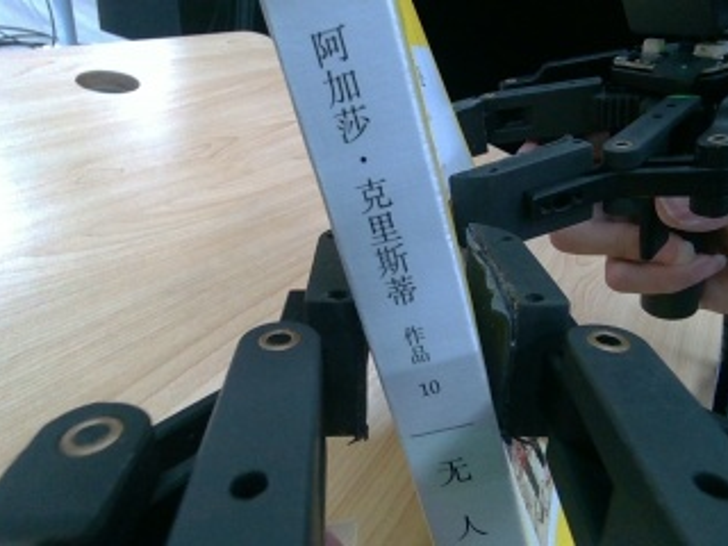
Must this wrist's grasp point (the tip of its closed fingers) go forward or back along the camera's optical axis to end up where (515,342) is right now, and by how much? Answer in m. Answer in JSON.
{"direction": "back", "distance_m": 0.029}

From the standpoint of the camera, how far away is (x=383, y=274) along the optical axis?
0.072 meters

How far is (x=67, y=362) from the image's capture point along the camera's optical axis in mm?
219

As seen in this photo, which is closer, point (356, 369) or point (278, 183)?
point (356, 369)

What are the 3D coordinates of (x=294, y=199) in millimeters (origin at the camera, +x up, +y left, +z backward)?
(53, 49, -356)

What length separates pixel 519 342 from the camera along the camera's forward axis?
0.078 metres

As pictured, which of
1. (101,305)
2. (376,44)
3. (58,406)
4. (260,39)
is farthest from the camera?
(260,39)

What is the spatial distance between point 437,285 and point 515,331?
1.6cm

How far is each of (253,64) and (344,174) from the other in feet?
1.733

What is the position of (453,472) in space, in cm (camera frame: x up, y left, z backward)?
(-3.2, -1.4, -7.8)

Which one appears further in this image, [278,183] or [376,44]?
[278,183]

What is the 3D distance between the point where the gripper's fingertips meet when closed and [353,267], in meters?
0.036

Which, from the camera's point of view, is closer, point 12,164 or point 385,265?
point 385,265

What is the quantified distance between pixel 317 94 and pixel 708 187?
118mm

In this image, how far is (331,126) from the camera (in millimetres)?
68

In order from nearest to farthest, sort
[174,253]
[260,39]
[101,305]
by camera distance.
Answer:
1. [101,305]
2. [174,253]
3. [260,39]

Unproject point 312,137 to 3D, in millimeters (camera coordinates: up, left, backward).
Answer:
(19, 7, -69)

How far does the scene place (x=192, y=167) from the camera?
35.9 centimetres

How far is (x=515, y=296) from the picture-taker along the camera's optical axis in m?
0.078

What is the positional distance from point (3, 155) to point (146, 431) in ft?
1.138

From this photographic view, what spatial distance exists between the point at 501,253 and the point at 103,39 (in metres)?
2.250

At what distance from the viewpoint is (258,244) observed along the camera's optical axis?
309mm

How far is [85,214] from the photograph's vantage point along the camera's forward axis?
29.5cm

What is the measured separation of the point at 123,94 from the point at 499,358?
1.449ft

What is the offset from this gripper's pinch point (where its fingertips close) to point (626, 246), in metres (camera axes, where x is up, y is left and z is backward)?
(0.006, -0.097, -0.087)

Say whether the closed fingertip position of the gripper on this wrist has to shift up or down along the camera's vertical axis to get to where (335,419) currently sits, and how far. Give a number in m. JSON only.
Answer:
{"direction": "down", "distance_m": 0.030}

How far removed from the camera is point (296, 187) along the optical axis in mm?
369
